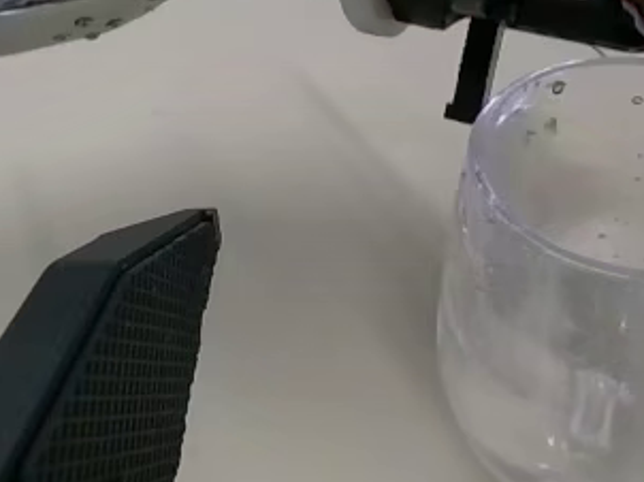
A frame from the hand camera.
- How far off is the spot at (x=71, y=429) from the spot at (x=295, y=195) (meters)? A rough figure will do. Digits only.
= 0.33
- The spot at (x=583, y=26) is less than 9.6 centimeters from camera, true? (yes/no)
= No
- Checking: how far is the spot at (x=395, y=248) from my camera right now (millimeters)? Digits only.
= 363
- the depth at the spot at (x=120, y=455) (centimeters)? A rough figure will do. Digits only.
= 8
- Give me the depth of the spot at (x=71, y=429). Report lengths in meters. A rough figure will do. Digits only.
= 0.07
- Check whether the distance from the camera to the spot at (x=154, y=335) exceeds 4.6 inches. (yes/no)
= No
